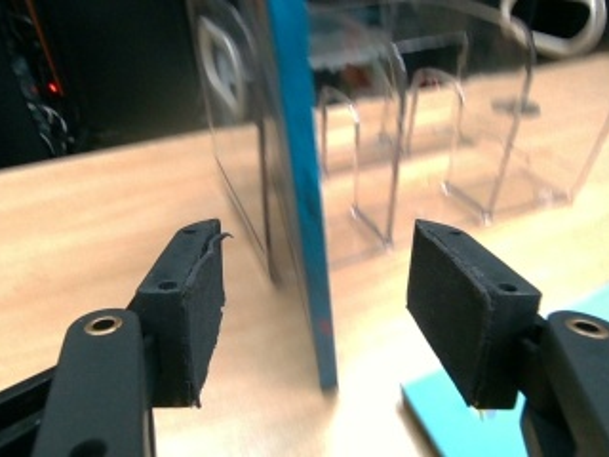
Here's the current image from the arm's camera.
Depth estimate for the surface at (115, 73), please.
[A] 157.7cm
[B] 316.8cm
A
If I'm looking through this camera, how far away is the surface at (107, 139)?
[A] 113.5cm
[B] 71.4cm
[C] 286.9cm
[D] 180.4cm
D
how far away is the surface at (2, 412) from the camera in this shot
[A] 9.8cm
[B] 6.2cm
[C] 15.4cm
B
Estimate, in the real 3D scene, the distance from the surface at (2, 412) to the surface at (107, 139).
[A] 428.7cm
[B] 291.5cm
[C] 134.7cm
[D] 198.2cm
D
